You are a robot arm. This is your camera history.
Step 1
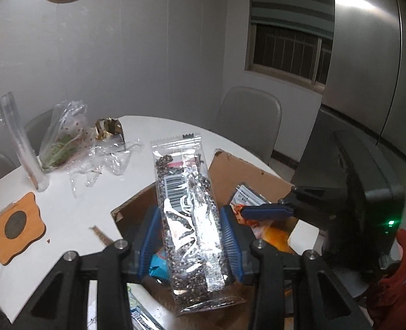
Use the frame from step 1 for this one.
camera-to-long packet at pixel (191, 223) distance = 0.118 m
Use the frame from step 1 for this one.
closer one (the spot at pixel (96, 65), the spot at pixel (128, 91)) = the spot at pixel (96, 65)
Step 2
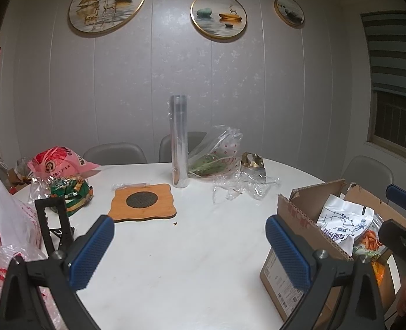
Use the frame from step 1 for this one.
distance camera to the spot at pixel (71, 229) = 0.303 m
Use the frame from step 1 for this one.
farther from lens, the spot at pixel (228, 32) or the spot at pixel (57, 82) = the spot at pixel (228, 32)
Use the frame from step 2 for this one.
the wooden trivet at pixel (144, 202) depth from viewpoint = 0.496 m
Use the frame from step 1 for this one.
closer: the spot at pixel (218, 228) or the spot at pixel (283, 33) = the spot at pixel (218, 228)
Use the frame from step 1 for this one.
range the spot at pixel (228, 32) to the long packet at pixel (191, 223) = 2.074 m
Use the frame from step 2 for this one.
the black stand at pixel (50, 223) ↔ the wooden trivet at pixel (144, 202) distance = 0.302 m
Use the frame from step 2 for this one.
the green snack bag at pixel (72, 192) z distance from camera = 0.410 m
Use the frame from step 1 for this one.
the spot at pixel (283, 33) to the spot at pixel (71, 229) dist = 2.134 m
